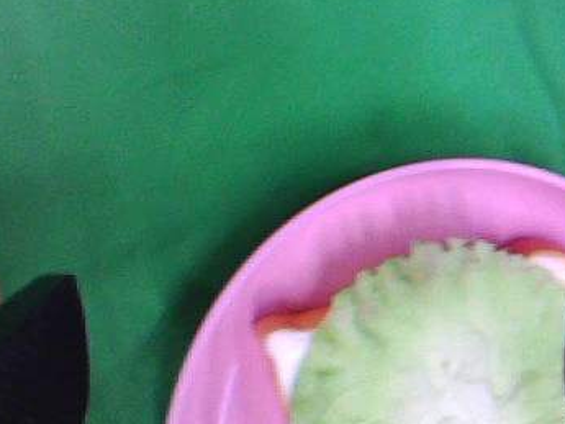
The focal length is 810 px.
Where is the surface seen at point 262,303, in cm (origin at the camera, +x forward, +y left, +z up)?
(28.6, 0.7, -3.1)

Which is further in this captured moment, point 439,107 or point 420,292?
point 439,107

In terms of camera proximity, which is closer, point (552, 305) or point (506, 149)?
point (552, 305)

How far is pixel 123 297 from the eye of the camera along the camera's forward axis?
0.937 ft

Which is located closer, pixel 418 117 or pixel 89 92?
pixel 89 92

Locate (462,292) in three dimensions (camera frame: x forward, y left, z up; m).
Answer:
(0.280, -0.062, -0.027)

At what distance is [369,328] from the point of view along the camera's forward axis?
27.3cm

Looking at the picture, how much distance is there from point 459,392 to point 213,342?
0.09 m

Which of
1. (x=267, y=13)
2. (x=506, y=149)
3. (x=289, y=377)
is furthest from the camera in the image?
(x=506, y=149)

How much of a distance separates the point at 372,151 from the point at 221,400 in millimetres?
103

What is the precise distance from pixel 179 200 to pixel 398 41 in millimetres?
103

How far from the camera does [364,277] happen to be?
271mm

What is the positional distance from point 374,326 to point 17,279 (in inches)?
4.70

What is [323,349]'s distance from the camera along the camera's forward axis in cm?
27.3

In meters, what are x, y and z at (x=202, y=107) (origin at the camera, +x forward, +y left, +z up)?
(0.290, 0.029, 0.038)

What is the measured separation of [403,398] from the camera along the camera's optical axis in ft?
0.92

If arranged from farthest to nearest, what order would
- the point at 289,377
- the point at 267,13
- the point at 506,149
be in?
the point at 506,149
the point at 267,13
the point at 289,377

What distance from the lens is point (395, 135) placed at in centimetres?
30.6

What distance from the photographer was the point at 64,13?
0.28 m

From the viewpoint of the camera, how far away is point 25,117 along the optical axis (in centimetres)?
27.7

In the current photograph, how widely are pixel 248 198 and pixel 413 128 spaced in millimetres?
70

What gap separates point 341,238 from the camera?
0.950ft

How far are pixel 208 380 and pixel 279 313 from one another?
33 millimetres
